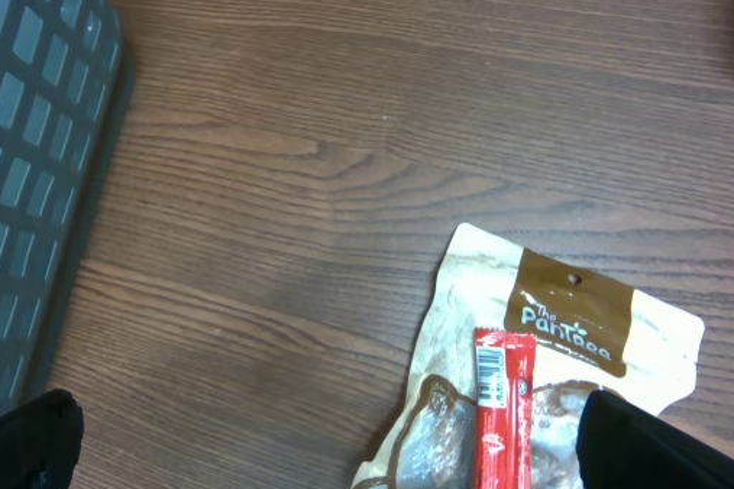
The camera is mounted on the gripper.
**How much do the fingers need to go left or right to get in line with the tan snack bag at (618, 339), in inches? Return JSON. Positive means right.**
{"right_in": 7}

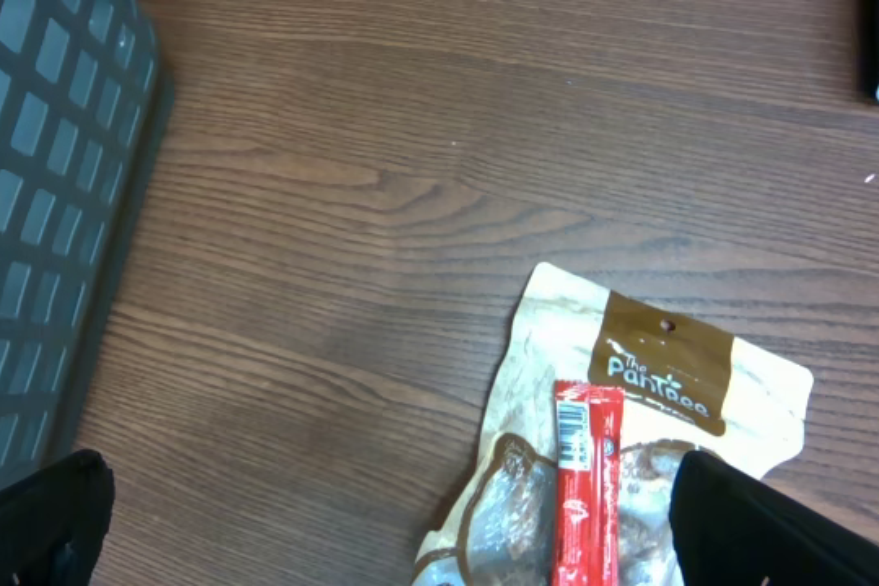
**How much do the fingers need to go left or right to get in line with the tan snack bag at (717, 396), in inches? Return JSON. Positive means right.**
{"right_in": 7}

